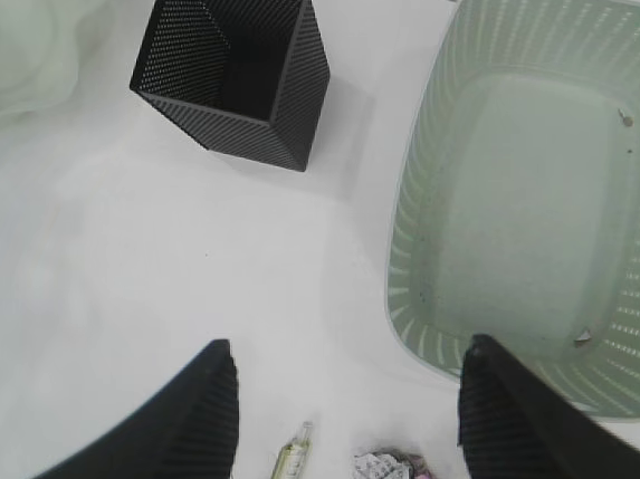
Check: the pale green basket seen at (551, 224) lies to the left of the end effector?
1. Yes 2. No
2.
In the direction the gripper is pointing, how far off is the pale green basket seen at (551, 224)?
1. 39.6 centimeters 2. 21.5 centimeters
2.
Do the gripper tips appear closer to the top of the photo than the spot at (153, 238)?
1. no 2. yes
1.
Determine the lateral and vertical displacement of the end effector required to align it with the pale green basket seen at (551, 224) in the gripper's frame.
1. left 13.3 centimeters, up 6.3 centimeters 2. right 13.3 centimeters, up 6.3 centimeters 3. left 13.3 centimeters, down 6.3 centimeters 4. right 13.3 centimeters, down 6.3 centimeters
4.
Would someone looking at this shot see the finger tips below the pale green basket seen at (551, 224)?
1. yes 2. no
1.
